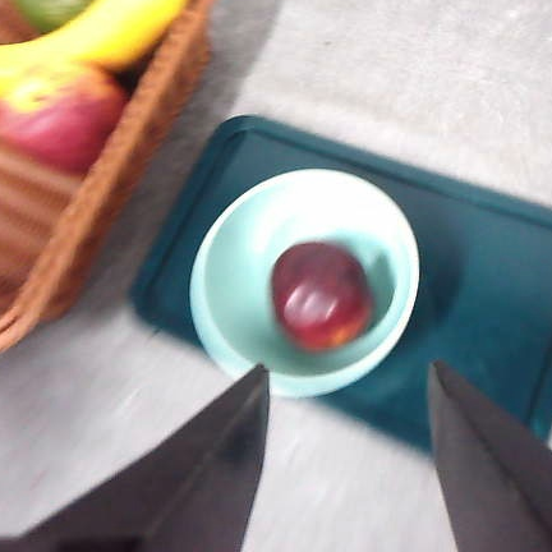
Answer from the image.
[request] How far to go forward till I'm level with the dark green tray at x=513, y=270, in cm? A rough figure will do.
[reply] Roughly 21 centimeters.
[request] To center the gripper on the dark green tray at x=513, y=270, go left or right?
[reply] Right.
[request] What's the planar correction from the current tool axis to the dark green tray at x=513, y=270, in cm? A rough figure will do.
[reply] Right: 10 centimeters; down: 7 centimeters.
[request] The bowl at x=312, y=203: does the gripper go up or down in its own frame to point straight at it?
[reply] Down.
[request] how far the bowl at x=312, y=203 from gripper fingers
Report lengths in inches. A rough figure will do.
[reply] Roughly 9 inches.
